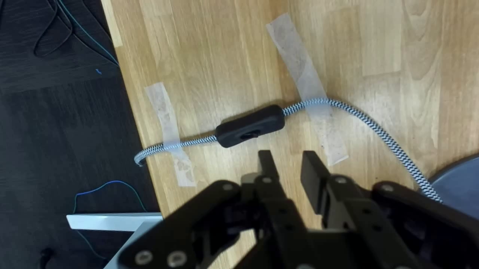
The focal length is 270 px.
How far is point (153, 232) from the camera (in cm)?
9.1
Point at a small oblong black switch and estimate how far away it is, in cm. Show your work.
Pixel: (263, 121)
Endpoints: (216, 137), (283, 114)
Span in the image = sqrt((283 - 216)**2 + (137 - 114)**2) = 71 px
Real span ~ 5.8 cm
Depth = focal length * real span / span in the image = 270 * 5.8 / 71 = 22.1 cm
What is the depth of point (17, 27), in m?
1.040
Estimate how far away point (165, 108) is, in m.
0.254
